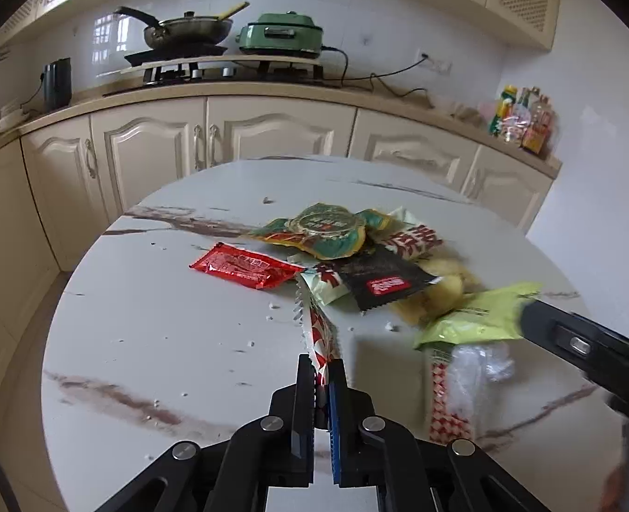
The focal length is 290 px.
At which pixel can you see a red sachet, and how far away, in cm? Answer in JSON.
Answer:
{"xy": [244, 265], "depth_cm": 21.8}

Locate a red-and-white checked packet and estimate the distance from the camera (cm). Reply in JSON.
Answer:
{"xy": [318, 335], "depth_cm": 12.5}

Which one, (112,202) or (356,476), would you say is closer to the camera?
(356,476)

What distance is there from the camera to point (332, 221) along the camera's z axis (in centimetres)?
25.1

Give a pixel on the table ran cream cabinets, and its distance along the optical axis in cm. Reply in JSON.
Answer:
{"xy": [271, 130], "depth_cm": 81.4}

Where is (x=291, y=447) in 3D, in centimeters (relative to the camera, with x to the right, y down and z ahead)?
(-0.7, 5.1, 6.9)

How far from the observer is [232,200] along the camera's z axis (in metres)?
0.314

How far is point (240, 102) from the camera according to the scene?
2.475ft

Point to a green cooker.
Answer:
[285,34]

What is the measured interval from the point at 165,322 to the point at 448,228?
316mm

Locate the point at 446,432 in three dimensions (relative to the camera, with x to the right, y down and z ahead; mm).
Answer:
(72, 94, 133)

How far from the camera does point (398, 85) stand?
1.224m

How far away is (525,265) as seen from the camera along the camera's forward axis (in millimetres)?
311

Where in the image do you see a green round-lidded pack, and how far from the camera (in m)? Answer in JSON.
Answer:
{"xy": [325, 228], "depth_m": 0.243}

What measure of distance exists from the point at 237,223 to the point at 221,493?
0.250 metres

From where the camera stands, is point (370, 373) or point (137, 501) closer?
point (137, 501)

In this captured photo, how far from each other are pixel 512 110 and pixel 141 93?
126.1cm

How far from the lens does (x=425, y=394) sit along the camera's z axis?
0.155 metres

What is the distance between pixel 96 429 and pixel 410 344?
0.653 ft

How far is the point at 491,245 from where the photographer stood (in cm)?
32.9

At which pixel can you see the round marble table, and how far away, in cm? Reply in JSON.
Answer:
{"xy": [169, 339], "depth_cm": 16.6}

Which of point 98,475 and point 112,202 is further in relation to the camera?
point 112,202

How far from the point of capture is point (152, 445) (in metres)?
0.112
